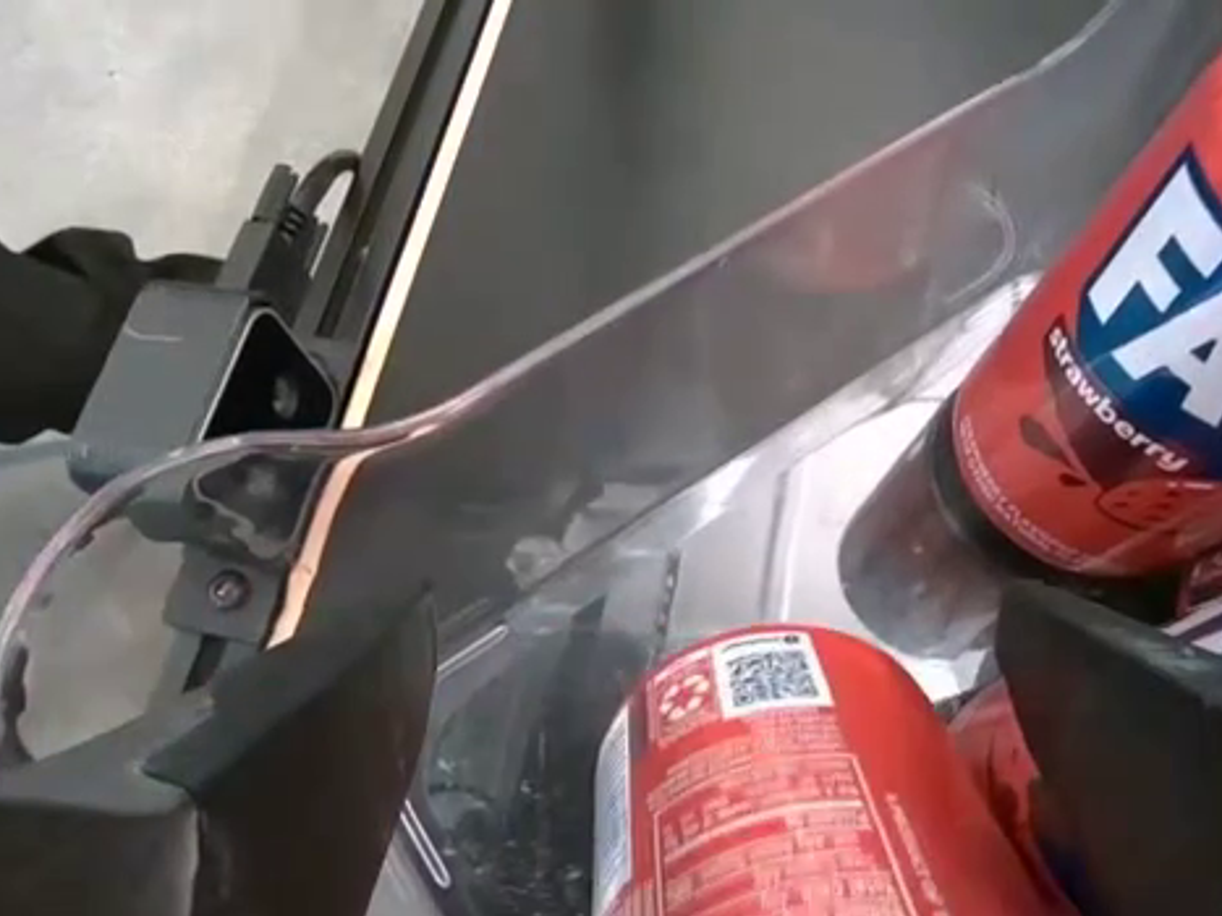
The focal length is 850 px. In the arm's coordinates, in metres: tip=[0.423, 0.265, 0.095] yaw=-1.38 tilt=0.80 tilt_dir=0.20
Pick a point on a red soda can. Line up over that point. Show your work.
Red soda can: at (1215, 370)
Going straight down, the gripper lands at: (687, 722)
Offset right in the image ~ 0.072 m
Offset up in the image ~ 0.035 m
Image right, in the arm's axes = (cos(yaw), sin(yaw)) = (cos(-1.38), sin(-1.38)) = (0.190, -0.982)
Image up, in the arm's axes = (-sin(yaw), cos(yaw)) = (0.982, 0.190)
Move = offset right * image right + offset up * image up = 0.072 * (0.190, -0.982) + 0.035 * (0.982, 0.190) = (0.048, -0.064) m
New position = tip + move = (0.423, 0.265) + (0.048, -0.064) = (0.471, 0.201) m
Length of the move = sqrt(0.048**2 + (-0.064)**2) = 0.080 m
Lined up before the move (within 0.02 m)? 0.080 >= 0.02, so no
